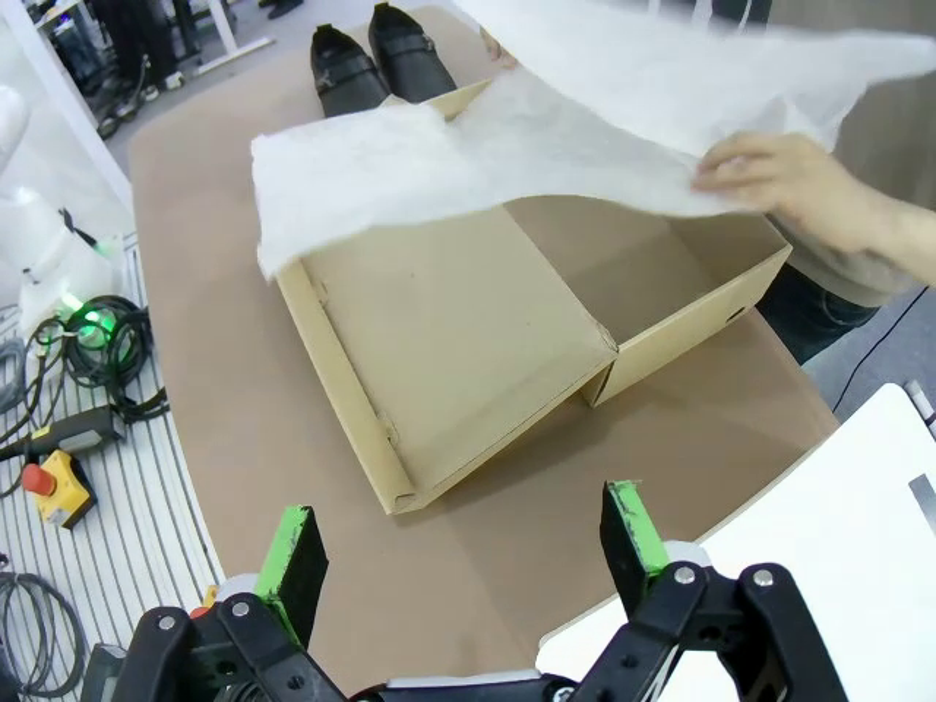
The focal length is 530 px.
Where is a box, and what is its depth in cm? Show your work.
Position in the image: (449, 329)
Endpoints: (500, 206), (598, 403)
Span in pixels = √((598 - 500)² + (403 - 206)²) = 220 px
Real span ≈ 18.6 cm
Distance = focal length × real span / span in pixels = 530 × 18.6 / 220 = 44.8 cm
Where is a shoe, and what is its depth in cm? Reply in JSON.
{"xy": [414, 72], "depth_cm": 61.2}
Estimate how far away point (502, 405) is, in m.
0.407
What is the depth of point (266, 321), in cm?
53.7
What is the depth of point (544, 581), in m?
0.411
